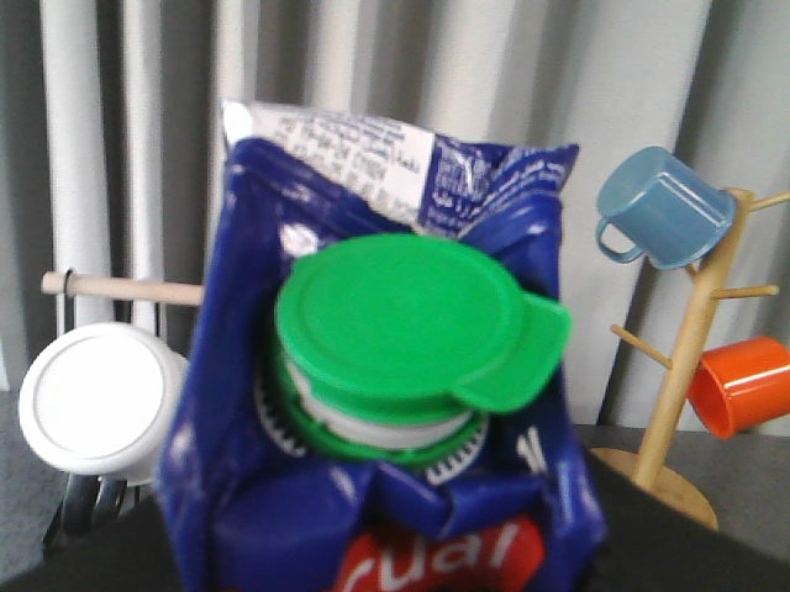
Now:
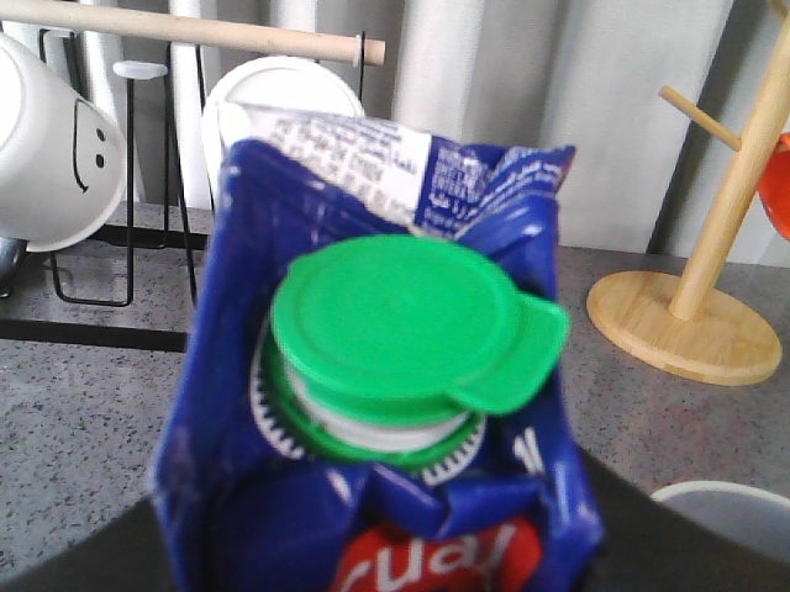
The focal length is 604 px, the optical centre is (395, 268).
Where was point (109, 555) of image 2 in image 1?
on the gripper
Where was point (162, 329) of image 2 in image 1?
hidden
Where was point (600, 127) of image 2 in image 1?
hidden
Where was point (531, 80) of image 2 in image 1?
hidden
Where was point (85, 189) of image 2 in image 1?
hidden
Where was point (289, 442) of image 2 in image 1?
moved
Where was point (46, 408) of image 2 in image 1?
out of view
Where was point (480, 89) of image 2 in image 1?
hidden
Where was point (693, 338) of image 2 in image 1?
hidden
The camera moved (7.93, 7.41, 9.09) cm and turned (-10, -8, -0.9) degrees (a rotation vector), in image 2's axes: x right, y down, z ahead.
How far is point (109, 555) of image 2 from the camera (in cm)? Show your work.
In image 1: it moves with the camera, so can't triangulate
Depth ≈ 6.6 cm
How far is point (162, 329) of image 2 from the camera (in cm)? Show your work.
In image 1: hidden, so can't triangulate
Depth ≈ 36.7 cm
